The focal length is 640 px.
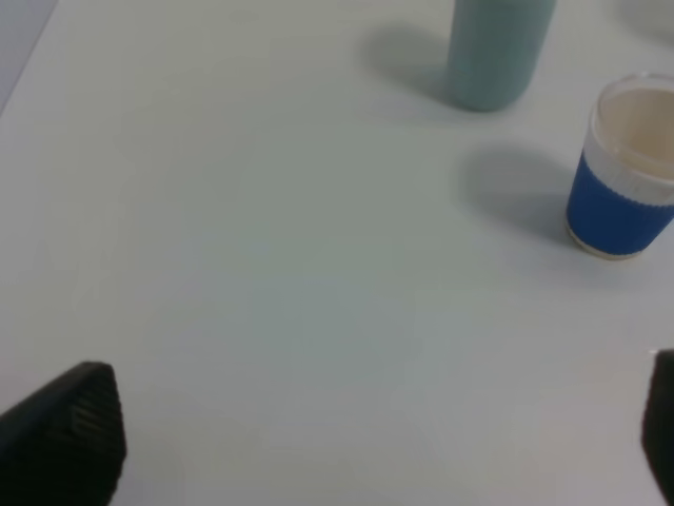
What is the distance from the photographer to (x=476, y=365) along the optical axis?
0.335 meters

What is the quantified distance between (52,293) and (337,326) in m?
0.161

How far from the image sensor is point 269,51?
1.654ft

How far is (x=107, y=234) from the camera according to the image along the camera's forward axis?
0.388 meters

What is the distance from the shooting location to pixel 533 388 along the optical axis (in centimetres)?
32.8

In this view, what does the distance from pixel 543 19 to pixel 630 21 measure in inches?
7.33

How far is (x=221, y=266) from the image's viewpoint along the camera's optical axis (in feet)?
1.228

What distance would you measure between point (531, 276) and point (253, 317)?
0.161 m

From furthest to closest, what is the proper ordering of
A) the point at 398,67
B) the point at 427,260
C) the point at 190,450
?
the point at 398,67, the point at 427,260, the point at 190,450

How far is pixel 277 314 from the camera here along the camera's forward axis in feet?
1.161

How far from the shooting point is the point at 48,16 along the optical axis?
1.730 feet

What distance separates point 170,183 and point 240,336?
5.04 inches

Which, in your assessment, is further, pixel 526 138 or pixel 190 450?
pixel 526 138

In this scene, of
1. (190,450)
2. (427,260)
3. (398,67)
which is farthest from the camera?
(398,67)

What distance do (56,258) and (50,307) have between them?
3.5 centimetres

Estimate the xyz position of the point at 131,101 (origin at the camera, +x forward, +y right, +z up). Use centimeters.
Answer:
(46.6, -15.3, 11.2)

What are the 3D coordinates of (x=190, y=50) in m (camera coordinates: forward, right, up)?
(0.504, -0.120, 0.162)

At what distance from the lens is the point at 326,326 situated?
13.75 inches

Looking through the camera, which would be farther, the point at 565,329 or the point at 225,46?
the point at 225,46

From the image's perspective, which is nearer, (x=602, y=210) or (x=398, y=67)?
(x=602, y=210)

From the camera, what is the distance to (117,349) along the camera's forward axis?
339 mm

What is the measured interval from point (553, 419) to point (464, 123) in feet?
0.723

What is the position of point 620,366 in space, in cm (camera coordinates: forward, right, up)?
(33.6, 14.5, -5.7)
